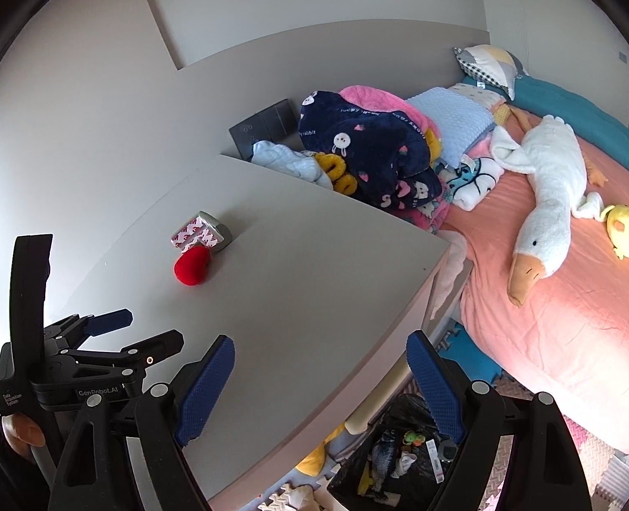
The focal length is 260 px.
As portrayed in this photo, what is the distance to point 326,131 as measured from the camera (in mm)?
485

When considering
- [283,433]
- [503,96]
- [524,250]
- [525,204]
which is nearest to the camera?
[283,433]

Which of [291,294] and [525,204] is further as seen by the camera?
[525,204]

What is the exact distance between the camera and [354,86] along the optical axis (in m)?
0.49

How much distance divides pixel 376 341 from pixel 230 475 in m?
0.16

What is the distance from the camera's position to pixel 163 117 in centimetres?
38.2

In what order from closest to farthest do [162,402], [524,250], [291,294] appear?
[162,402], [291,294], [524,250]

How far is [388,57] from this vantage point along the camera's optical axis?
67.4cm

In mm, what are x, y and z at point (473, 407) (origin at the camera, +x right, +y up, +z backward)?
(53, -50, -62)

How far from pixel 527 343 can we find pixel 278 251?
2.308 ft

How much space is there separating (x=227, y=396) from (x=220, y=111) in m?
0.53

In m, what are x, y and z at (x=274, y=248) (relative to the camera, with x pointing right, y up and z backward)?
(-0.042, 0.008, -0.266)

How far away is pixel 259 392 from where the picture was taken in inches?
6.82

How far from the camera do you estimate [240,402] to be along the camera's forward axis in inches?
6.71

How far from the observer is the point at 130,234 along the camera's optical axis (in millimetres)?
403

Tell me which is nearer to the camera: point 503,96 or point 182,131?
point 182,131

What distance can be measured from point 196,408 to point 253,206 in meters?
0.28

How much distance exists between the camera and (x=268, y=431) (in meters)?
0.15

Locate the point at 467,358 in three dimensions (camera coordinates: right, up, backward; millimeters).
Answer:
(562, -372, -752)

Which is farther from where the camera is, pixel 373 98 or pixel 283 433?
pixel 373 98

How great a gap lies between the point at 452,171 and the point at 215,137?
1.902 feet

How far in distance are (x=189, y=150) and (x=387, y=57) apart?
2.430 feet

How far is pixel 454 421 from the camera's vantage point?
5.9 centimetres
